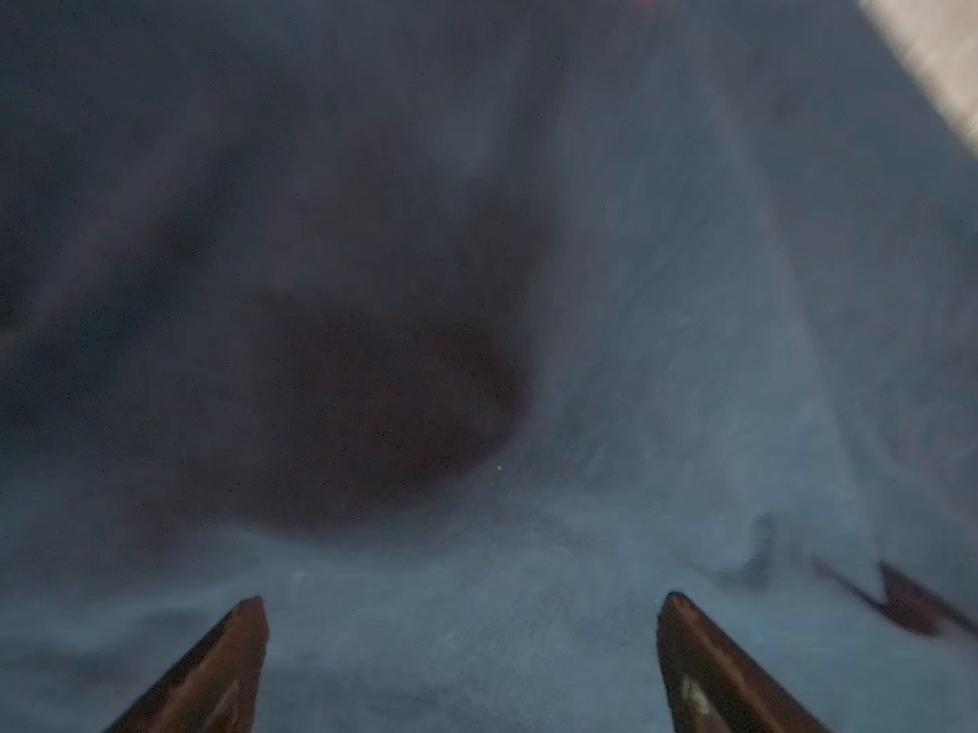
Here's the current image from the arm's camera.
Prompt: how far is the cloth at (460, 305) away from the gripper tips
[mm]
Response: It's 101 mm.

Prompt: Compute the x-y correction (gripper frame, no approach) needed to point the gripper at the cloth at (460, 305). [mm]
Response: It's 1 mm right and 30 mm up.

